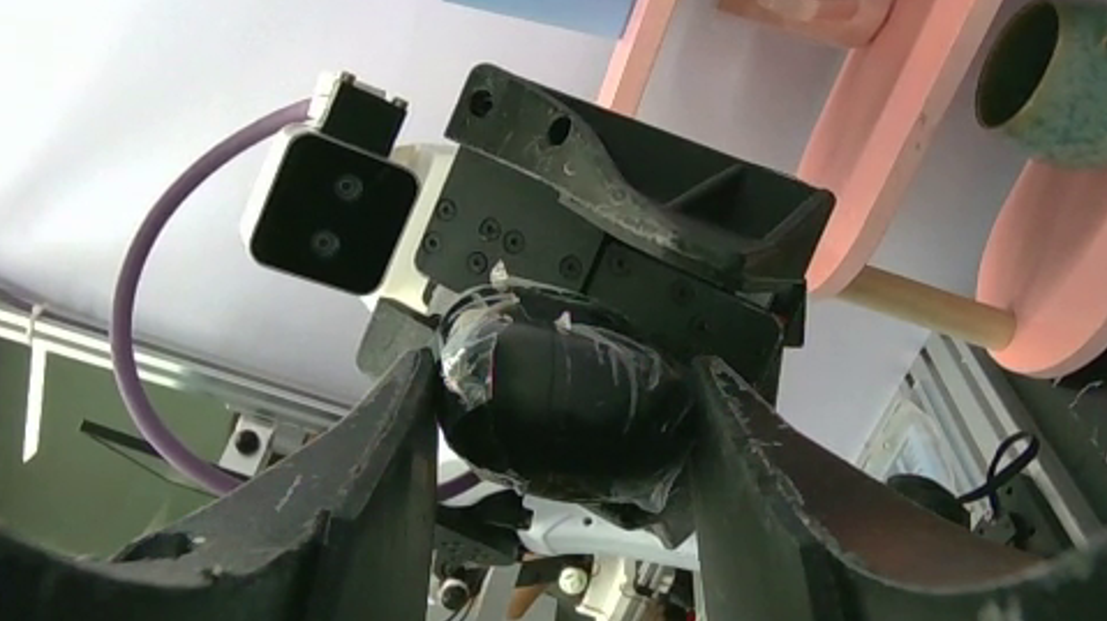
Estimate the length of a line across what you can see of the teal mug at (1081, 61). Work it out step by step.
Physical size ≈ 10.3 cm
Opposite edges: (1081, 1), (1081, 167)
Size in pixels = 167 − 1 = 166 px
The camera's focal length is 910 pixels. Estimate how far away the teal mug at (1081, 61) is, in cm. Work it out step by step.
Depth = focal length × physical size ÷ size in pixels = 910 × 10.3 ÷ 166 = 56.5 cm
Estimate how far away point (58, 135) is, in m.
0.78
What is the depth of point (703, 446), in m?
0.10
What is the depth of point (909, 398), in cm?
82.5
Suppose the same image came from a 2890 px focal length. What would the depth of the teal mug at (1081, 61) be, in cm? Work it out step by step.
Depth = focal length × physical size ÷ size in pixels = 2890 × 10.3 ÷ 166 = 179.3 cm
